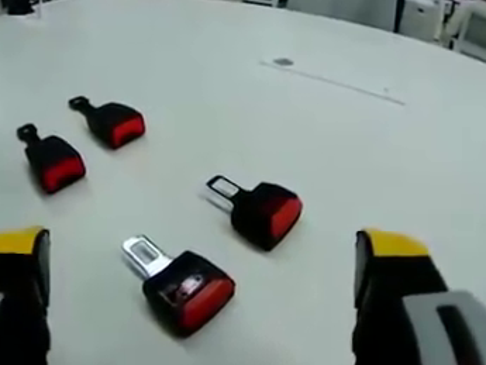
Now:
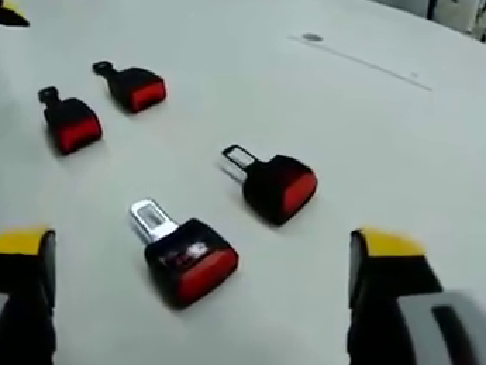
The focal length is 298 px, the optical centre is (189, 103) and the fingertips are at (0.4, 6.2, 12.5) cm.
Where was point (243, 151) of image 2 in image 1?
[226, 181]
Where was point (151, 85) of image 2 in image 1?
[130, 120]
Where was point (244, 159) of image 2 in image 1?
[228, 189]
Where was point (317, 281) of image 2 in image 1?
[310, 300]
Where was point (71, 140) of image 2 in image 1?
[54, 179]
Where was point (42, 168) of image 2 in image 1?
[27, 208]
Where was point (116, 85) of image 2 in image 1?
[94, 121]
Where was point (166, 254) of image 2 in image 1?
[165, 288]
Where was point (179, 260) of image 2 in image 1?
[179, 292]
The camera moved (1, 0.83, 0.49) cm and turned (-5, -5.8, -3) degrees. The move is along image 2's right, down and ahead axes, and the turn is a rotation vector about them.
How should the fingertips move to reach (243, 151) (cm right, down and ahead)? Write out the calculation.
In image 1: (226, 181)
Lens distortion: small
Corrected for the turn = (226, 181) rotated by (5, 5.8, 3) degrees = (253, 157)
Parallax in x = 253 - 243 = 10 px
Pixels from centre = 253 - 189 = 64 px
Depth = (focal length * move right - pixels from centre * move ahead) / parallax = (298 * 1 - 64 * 0.49) / 10 = (298 - 31.36) / 10 = 266.64 / 10 = 26.7 cm
Right of the camera = (x - centre x) * depth / focal length = (243 - 189) * 26.7 / 298 = 4.8 cm
Down from the camera = (y - centre y) * depth / focal length = (151 - 103) * 26.7 / 298 = 4.3 cm
Offset = (right, down, depth) - fingertips = (4.8, 4.3, 26.7) - (0.4, 6.2, 12.5) = (4.4, -1.9, 14.2) cm
Between the fingers? no
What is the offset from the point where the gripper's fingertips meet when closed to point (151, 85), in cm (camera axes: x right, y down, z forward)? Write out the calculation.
In image 1: (130, 120)
Lens distortion: too large to triangulate
Depth by eye ~ 34.5 cm
Right of the camera = (x - centre x) * depth / focal length = (151 - 189) * 34.5 / 298 = -4.4 cm
Down from the camera = (y - centre y) * depth / focal length = (85 - 103) * 34.5 / 298 = -2.1 cm
Offset = (right, down, depth) - fingertips = (-4.4, -2.1, 34.5) - (0.4, 6.2, 12.5) = (-4.8, -8.3, 22.0) cm
Between the fingers? no
